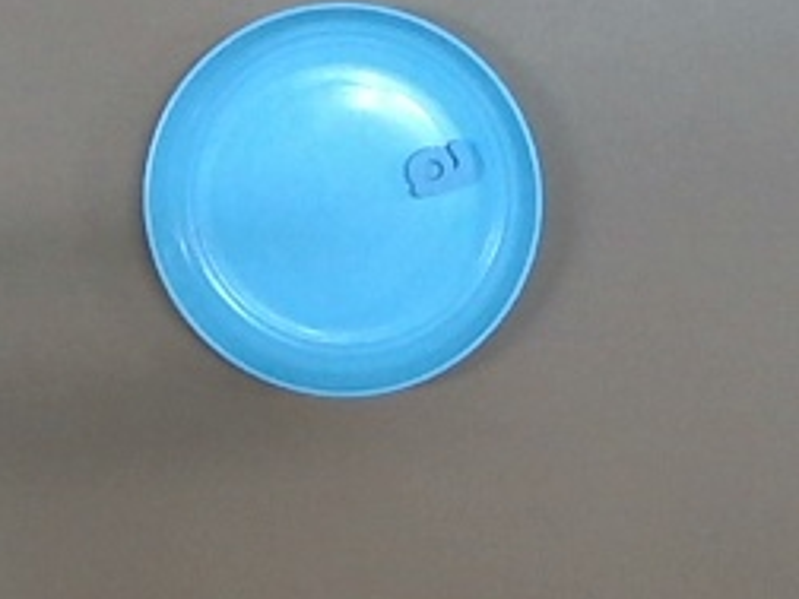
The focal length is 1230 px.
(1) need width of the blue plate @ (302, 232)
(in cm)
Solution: It's about 19.9cm across.
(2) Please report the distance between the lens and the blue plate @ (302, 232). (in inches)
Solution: 24.7in, roughly.
